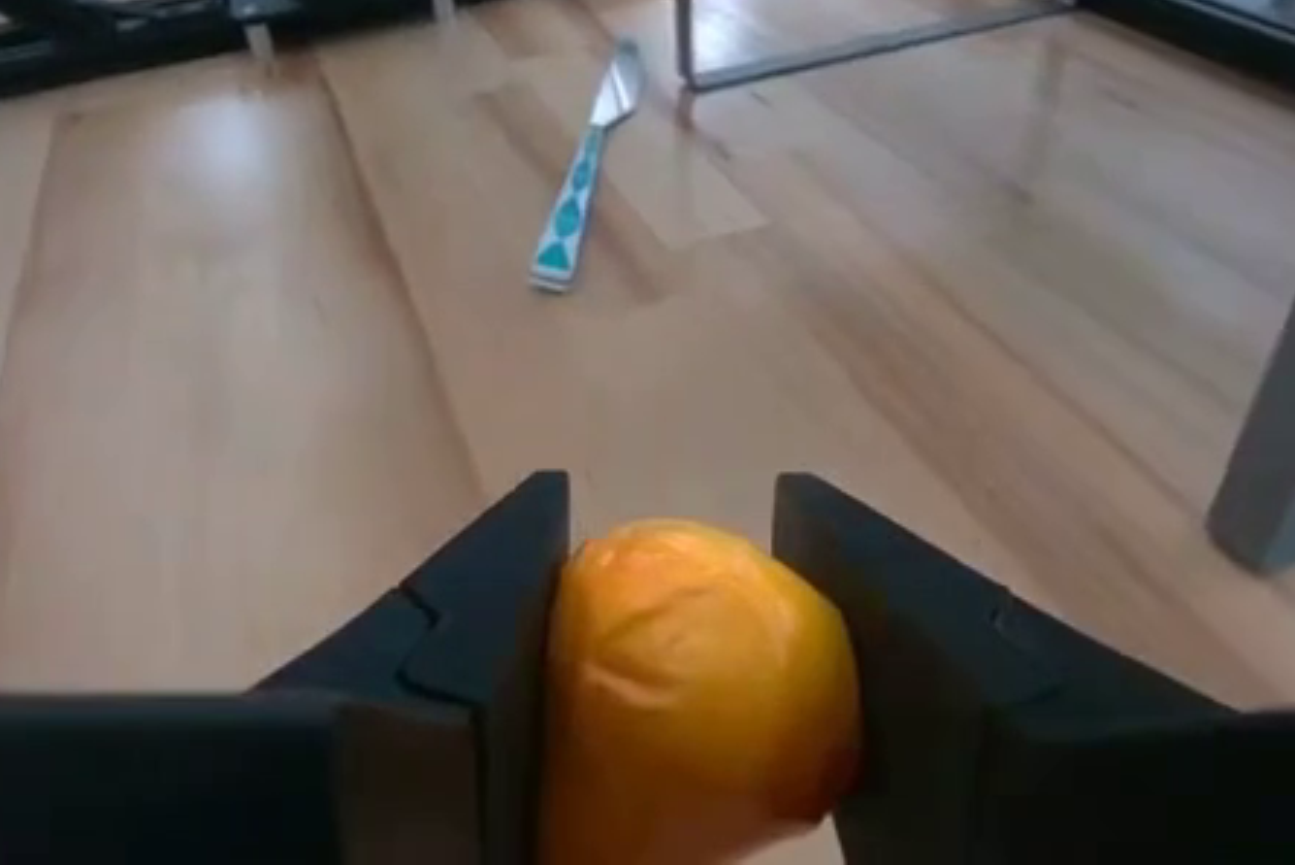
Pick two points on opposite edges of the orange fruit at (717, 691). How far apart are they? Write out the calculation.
Actual size: about 2.6 cm
Edges: (548, 691), (857, 691)
Apparent size = 857 - 548 = 309 px
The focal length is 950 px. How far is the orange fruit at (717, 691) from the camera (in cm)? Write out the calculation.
Depth = focal length * actual size / apparent size = 950 * 2.6 / 309 = 8.0 cm
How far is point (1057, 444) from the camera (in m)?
0.255
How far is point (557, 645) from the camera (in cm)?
8.0
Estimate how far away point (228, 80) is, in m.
0.505
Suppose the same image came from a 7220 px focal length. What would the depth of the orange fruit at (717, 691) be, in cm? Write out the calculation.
Depth = focal length * actual size / apparent size = 7220 * 2.6 / 309 = 60.8 cm
